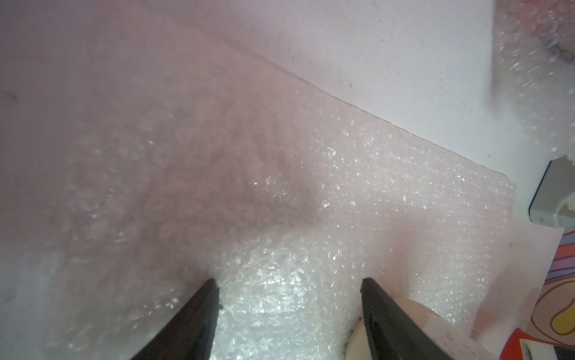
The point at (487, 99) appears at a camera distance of 17.3 centimeters.
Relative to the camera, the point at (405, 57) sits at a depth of 12.0 centimeters.
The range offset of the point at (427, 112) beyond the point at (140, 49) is 7.3 centimeters.
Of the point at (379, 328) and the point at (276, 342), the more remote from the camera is the point at (276, 342).
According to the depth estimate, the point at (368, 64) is 11.0 centimeters from the camera.
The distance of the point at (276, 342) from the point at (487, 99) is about 24.4 centimeters.
